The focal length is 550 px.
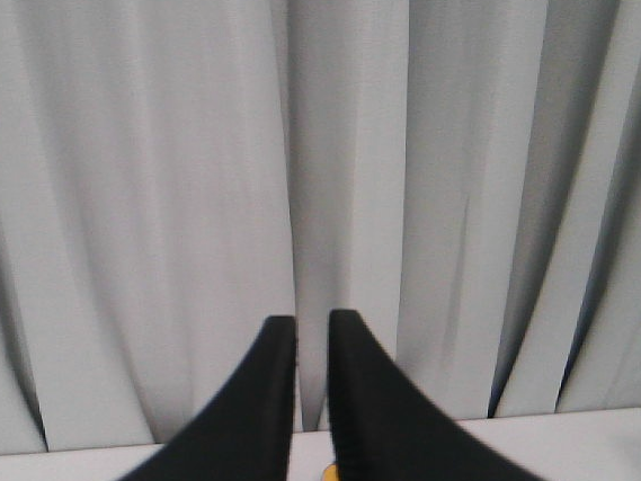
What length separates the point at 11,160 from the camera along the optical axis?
1.495 ft

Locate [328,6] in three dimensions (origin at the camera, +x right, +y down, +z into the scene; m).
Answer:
(0.006, -0.184, 0.425)

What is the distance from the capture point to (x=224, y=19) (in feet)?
1.39

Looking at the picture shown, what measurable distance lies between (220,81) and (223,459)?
0.41m

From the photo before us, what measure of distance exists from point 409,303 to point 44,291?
14.30 inches

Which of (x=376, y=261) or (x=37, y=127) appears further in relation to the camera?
(x=376, y=261)

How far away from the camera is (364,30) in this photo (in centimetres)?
41.6

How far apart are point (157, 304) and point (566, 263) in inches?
16.30

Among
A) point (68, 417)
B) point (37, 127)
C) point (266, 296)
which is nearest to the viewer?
point (37, 127)

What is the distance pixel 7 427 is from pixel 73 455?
0.08 m

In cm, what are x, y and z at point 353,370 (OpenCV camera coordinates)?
(0.5, 2.1, 9.1)

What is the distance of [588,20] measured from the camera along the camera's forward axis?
0.46 m

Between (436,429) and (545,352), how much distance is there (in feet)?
2.01

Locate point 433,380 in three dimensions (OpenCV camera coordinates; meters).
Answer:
(0.129, 0.159, 0.643)

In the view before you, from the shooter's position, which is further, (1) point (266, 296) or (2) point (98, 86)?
(1) point (266, 296)

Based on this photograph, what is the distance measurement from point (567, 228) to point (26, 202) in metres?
0.49

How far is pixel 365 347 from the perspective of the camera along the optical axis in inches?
3.92

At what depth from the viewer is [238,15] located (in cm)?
42.1

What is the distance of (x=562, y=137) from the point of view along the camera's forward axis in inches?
19.98

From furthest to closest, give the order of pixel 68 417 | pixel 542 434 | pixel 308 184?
pixel 542 434
pixel 68 417
pixel 308 184

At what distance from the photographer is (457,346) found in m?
0.61

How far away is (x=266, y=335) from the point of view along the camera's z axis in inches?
4.31

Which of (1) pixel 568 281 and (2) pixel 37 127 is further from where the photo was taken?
(1) pixel 568 281
